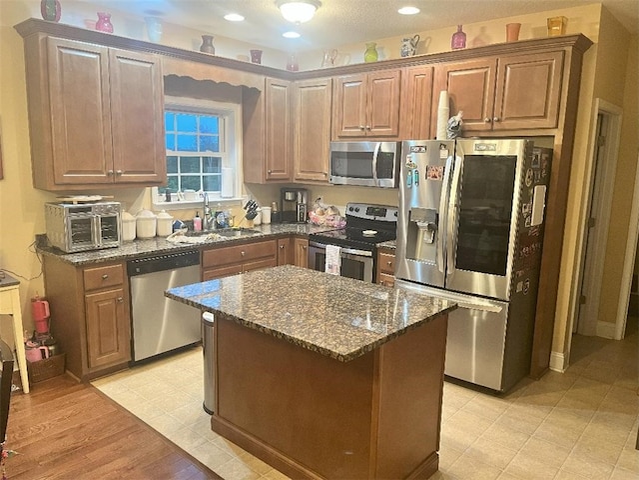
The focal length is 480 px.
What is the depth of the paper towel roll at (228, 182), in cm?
491.8
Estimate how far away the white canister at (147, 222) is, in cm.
399.2
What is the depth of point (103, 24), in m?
3.45
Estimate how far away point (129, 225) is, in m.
3.88
